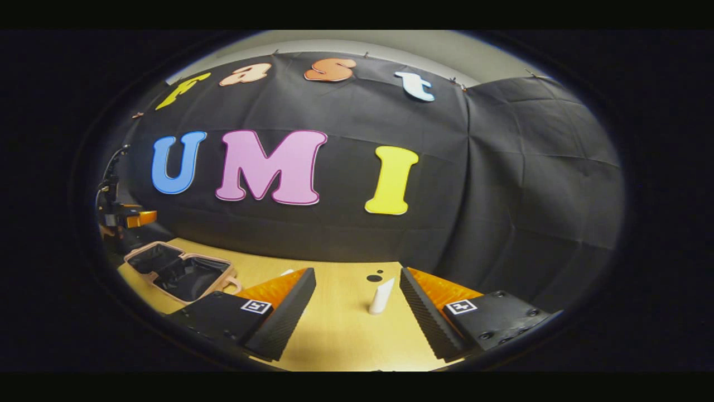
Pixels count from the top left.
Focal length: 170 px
Input: Which one's nearer, the point at (459, 214) or the point at (331, 302)?
Output: the point at (331, 302)
Input: Estimate the extra distance from the camera to the point at (429, 171) compared with the point at (258, 177).
Output: 5 in
Input: Can you tell me which is farther away, the point at (330, 192) or the point at (447, 290)?
Output: the point at (330, 192)
Input: Is the camera more than 2 in away from the point at (305, 280)? Write 1 for yes and 0 for no.
Output: 1
Input: What's the 3D distance the point at (258, 177) to the point at (305, 280)?
Output: 19 in
